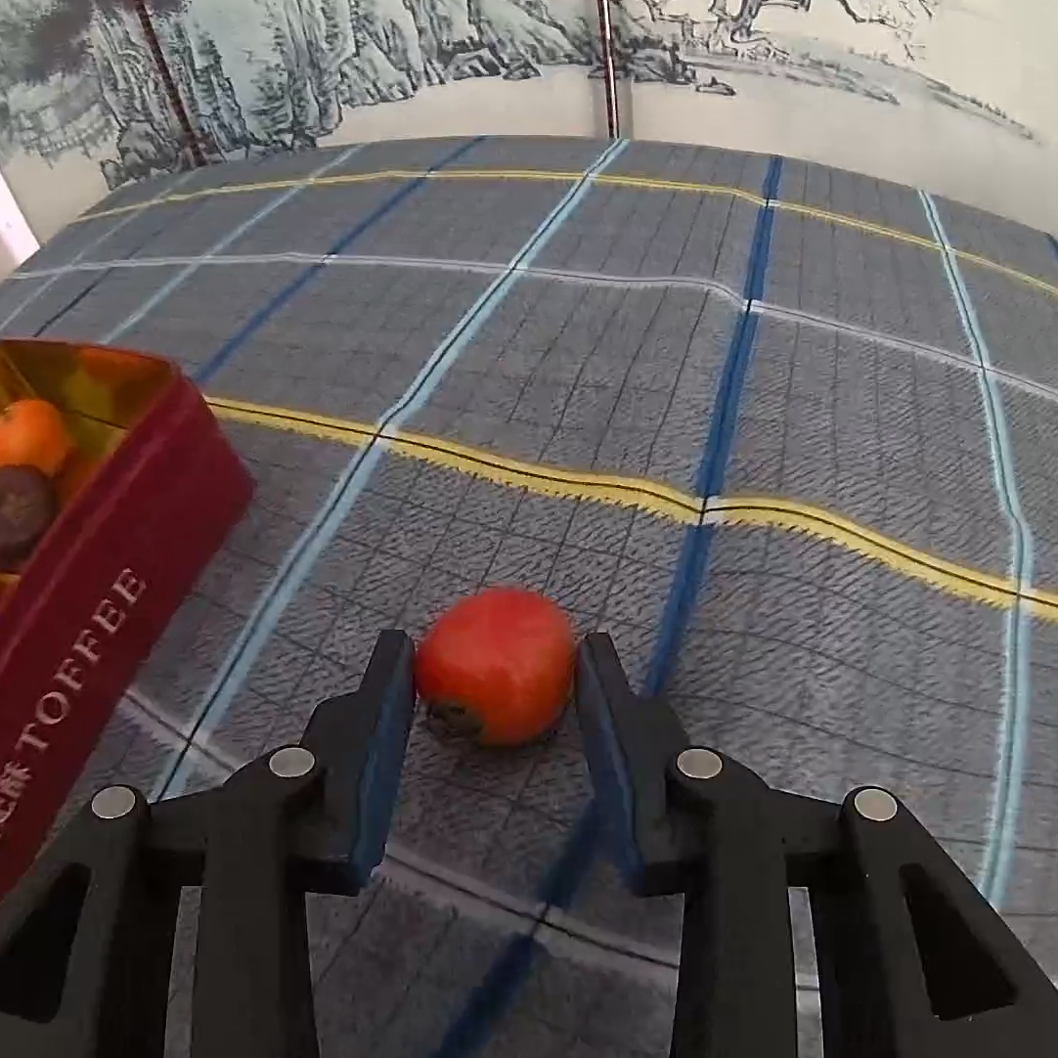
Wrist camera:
Prompt: will need to grip the red fruit at (497, 660), how wide is it
Reply in plain English.
Response: Probably around 2.9 cm.

Prompt: distance from camera to the red fruit at (497, 660)? Reply in plain English.
Response: Somewhere near 10.5 cm.

Prompt: How far from the camera would you say the dark brown fruit at (13, 506) is? Reply in plain English.
Response: The depth is 16.6 cm.

